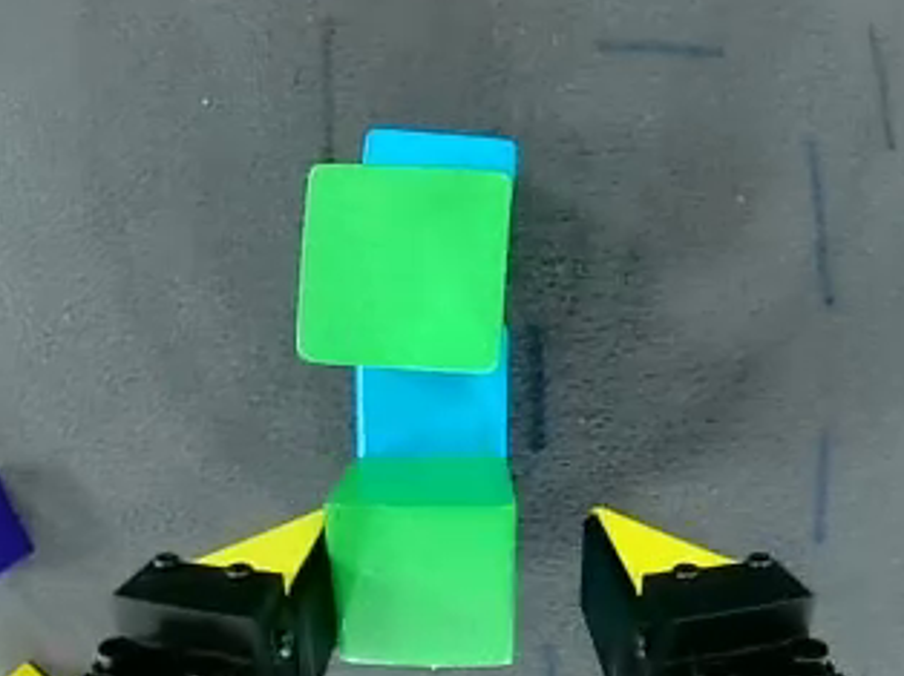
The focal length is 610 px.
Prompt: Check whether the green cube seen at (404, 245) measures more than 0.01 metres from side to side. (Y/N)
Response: Y

